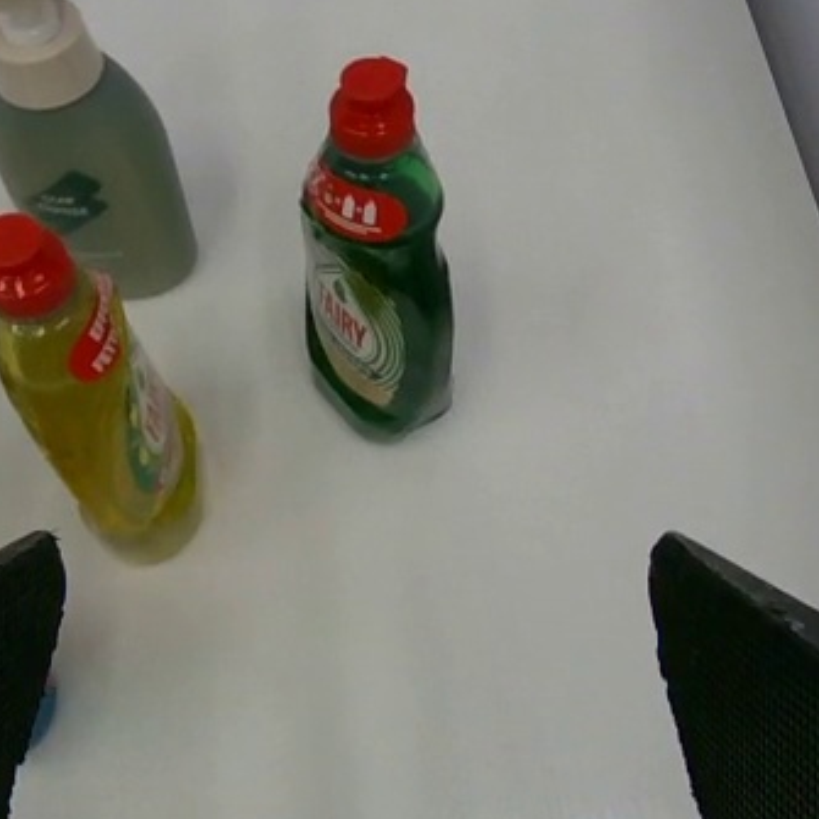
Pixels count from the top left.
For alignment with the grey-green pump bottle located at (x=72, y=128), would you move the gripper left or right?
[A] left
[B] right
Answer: A
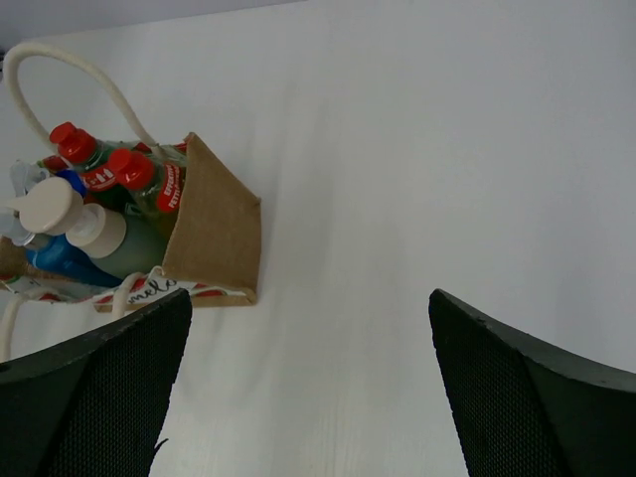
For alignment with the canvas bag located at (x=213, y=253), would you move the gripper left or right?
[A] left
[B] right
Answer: A
